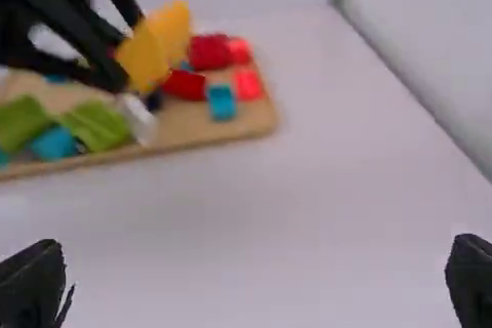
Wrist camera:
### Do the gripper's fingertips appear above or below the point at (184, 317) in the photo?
Above.

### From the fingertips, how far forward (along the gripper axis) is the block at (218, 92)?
0.412 m.

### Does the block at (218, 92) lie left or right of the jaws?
Left.

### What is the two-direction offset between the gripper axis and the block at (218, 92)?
0.050 m to the left, then 0.133 m down.

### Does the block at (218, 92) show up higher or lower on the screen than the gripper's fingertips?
Higher.

